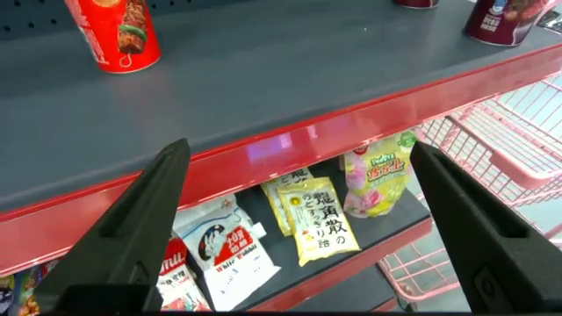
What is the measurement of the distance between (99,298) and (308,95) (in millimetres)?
234

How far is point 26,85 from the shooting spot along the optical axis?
0.298m

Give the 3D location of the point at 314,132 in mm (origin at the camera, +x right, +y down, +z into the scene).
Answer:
(31, -27, 252)

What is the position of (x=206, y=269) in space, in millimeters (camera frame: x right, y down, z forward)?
(-137, 202, 546)

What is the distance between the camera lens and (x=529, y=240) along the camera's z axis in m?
0.075

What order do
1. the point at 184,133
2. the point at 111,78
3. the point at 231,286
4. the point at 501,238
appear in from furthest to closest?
1. the point at 231,286
2. the point at 111,78
3. the point at 184,133
4. the point at 501,238

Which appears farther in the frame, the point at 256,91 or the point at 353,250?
the point at 353,250

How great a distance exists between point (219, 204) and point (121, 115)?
392mm

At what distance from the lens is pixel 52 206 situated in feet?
0.638

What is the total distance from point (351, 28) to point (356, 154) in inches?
9.86

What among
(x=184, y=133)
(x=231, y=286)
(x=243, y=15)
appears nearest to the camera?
(x=184, y=133)

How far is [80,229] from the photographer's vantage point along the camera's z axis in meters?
0.206

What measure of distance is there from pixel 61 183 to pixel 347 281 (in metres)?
0.921

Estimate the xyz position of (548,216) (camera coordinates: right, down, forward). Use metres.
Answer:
(1.213, 0.240, 1.295)

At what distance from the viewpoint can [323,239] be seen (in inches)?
23.63

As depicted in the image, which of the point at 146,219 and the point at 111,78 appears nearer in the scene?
the point at 146,219

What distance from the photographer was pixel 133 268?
0.077 meters

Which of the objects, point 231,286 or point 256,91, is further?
point 231,286

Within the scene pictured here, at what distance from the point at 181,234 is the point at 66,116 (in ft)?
1.208

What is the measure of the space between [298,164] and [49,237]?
0.191 meters

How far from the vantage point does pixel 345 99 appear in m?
0.261

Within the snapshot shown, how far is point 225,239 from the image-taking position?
1.884ft

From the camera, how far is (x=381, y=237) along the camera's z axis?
627 millimetres
